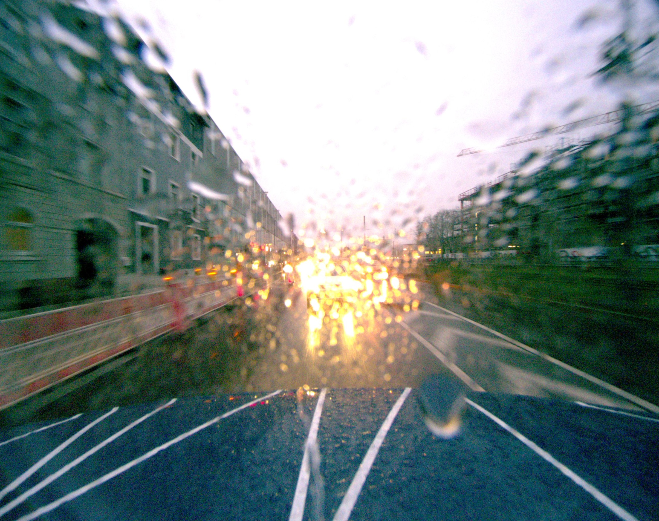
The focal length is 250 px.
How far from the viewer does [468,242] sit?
74.1 m

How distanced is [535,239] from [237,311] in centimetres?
6278

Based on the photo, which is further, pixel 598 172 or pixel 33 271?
pixel 598 172

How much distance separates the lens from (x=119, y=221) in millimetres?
13508

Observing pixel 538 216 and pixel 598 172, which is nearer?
pixel 598 172

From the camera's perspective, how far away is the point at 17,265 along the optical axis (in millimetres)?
8744

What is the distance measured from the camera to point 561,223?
153ft

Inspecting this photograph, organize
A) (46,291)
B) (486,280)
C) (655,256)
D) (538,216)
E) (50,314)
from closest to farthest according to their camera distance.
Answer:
(50,314)
(46,291)
(486,280)
(655,256)
(538,216)

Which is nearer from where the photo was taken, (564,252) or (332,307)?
(332,307)

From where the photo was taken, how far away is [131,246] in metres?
14.3

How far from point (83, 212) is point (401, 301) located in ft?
48.3

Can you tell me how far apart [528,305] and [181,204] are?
891 inches

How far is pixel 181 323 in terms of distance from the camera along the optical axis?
5195 mm

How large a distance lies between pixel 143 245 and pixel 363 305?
1620 centimetres

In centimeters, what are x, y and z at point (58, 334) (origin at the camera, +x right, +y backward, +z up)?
(-346, -310, -94)

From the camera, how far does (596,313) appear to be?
6231mm

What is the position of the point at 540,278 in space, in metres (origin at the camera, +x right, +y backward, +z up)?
(14.75, -17.75, -1.24)

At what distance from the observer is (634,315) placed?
19.7ft

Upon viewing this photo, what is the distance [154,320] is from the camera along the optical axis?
16.2ft

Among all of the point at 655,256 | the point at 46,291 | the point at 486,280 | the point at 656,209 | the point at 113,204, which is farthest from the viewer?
the point at 656,209

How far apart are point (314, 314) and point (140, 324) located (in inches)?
203

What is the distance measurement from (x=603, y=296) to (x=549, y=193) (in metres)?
52.7

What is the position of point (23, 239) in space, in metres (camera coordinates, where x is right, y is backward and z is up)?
(-11.97, -9.50, 0.83)
